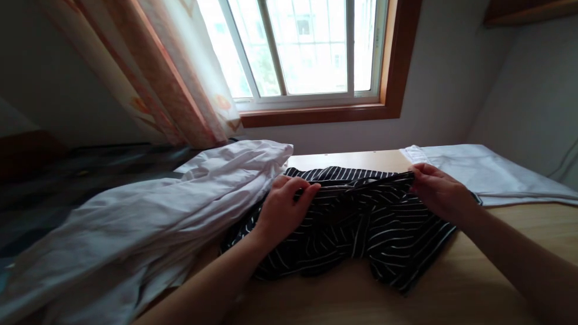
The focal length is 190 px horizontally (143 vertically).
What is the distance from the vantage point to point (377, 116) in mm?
1056

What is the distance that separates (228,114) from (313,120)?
440mm

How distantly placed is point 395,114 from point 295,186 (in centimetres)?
106.4

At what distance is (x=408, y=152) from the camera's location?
1.864 ft

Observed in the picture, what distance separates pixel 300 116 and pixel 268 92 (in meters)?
0.926

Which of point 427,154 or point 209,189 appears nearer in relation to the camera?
point 209,189

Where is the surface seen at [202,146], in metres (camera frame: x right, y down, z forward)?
(-0.414, -0.102, 1.091)

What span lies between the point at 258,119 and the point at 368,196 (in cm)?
101.1

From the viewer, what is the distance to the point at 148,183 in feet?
1.287

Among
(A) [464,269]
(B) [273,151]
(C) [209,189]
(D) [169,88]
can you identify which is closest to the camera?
(A) [464,269]

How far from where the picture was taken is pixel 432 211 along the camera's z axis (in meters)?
0.241

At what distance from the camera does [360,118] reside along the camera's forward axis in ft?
3.607

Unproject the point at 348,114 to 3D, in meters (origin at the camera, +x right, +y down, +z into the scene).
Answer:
(0.348, -0.381, 1.095)

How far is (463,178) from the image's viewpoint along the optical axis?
397 mm

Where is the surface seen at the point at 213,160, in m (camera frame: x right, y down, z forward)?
(-0.163, -0.002, 0.487)

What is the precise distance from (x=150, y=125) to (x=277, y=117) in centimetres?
59.2

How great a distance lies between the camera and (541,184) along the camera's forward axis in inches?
12.08

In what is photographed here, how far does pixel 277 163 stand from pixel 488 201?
1.750 ft

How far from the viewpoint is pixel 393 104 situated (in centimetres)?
101.5

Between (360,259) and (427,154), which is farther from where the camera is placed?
(427,154)

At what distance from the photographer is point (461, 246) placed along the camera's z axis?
0.779 ft

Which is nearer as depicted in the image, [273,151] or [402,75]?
[273,151]

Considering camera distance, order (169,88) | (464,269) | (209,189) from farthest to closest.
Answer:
(169,88) → (209,189) → (464,269)
